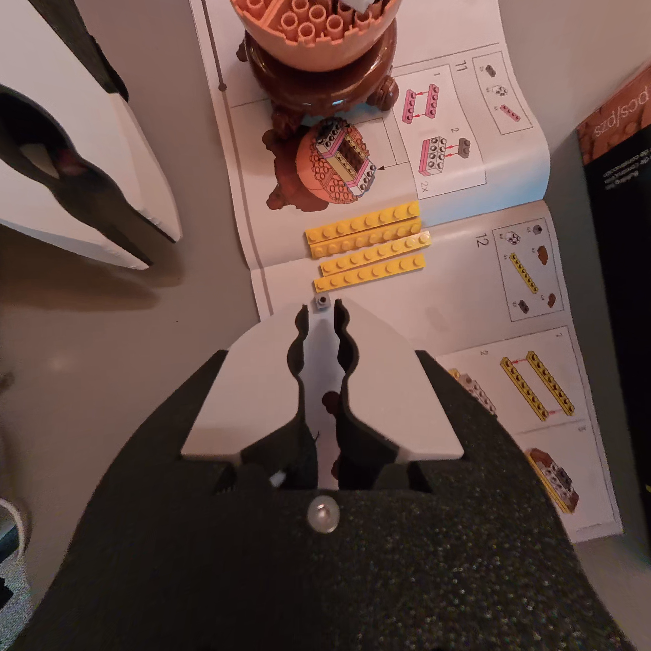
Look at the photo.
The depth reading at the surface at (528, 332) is 16 centimeters.
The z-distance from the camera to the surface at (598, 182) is 15 centimeters.
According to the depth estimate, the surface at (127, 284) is 17 centimeters from the camera.
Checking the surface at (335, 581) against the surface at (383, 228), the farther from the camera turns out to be the surface at (383, 228).
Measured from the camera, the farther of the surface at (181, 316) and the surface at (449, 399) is the surface at (181, 316).
